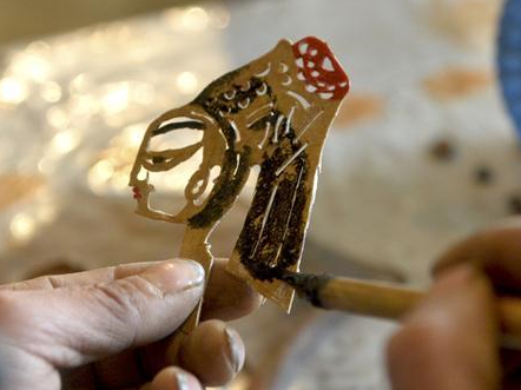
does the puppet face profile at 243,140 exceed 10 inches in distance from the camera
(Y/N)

Y

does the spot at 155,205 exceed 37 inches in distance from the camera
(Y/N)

N

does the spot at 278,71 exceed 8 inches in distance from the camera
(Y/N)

Y

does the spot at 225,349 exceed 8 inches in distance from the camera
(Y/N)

Y

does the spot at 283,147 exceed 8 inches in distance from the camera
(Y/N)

Y

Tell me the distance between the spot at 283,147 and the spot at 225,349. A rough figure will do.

0.06 meters

